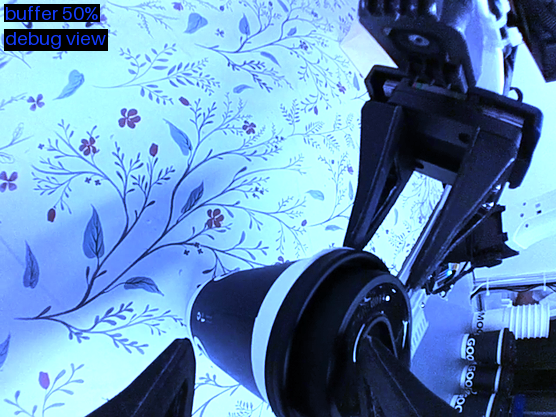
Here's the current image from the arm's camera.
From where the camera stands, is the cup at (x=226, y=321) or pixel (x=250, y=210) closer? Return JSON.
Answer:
{"estimate": "cup at (x=226, y=321)"}
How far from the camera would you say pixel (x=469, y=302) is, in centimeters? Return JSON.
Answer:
{"estimate_cm": 60.5}
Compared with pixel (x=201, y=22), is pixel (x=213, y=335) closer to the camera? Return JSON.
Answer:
{"estimate": true}
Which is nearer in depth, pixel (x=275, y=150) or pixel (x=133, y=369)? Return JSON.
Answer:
{"estimate": "pixel (x=133, y=369)"}
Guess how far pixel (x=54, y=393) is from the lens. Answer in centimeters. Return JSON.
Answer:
{"estimate_cm": 11.7}
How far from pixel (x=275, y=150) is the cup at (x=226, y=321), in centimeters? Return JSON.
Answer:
{"estimate_cm": 17.4}
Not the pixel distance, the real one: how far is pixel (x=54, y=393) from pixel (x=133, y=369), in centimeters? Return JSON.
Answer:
{"estimate_cm": 5.6}
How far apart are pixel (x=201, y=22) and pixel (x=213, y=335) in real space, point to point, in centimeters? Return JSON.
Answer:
{"estimate_cm": 26.0}
